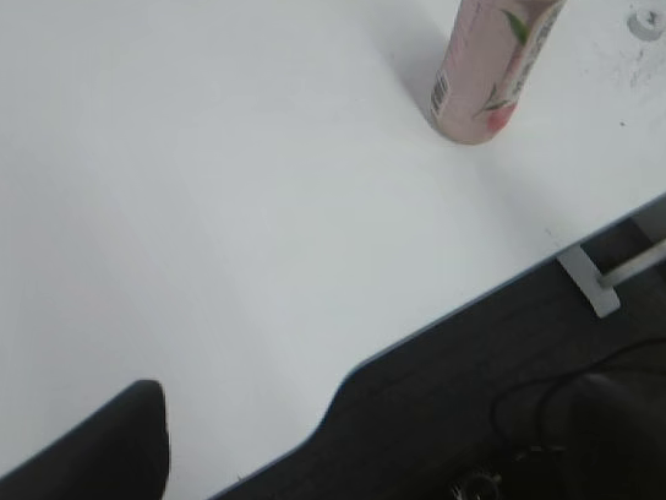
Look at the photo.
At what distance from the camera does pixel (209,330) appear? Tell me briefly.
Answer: From where the picture was taken, pixel (209,330) is about 36.6 cm away.
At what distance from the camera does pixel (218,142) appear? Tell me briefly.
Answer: From where the picture was taken, pixel (218,142) is about 42.0 cm away.
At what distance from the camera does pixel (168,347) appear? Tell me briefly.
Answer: From where the picture was taken, pixel (168,347) is about 36.1 cm away.
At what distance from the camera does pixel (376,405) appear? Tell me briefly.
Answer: From where the picture was taken, pixel (376,405) is about 101.1 cm away.
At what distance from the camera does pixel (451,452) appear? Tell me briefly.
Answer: From where the picture was taken, pixel (451,452) is about 98.4 cm away.
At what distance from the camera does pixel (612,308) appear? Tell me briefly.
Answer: From where the picture was taken, pixel (612,308) is about 108.5 cm away.
